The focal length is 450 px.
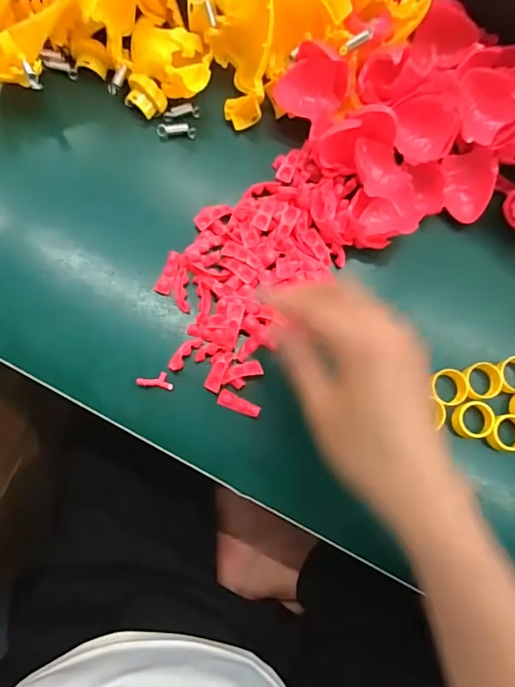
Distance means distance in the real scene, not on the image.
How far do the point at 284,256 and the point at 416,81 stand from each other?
5.50 inches

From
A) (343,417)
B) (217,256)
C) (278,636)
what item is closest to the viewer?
(343,417)

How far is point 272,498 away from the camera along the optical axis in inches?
11.92

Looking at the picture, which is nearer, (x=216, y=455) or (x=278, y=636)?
(x=216, y=455)

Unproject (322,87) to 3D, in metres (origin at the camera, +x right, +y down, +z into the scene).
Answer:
(0.045, -0.176, 0.357)

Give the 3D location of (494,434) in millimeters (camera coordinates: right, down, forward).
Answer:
(163, 67, 314)

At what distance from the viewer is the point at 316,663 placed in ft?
1.45

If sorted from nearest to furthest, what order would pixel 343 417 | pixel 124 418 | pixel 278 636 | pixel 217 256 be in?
pixel 343 417 < pixel 124 418 < pixel 217 256 < pixel 278 636

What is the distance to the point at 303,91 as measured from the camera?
1.177 ft

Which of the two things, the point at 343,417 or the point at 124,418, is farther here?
the point at 124,418

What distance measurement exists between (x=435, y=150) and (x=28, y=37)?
0.933 feet

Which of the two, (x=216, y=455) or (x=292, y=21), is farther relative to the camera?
(x=292, y=21)

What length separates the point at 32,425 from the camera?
0.49 m

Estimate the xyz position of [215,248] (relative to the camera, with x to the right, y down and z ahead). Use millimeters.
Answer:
(-31, -63, 337)

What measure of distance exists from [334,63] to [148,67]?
0.427 ft

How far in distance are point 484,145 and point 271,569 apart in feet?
1.36

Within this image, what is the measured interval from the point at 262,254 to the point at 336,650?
1.358 ft

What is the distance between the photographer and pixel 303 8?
0.35 meters

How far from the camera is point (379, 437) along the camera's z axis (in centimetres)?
21.4

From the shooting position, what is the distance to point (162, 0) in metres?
0.36

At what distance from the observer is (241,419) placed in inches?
12.44

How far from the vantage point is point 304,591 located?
467 millimetres

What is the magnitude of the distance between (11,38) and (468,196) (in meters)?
0.33
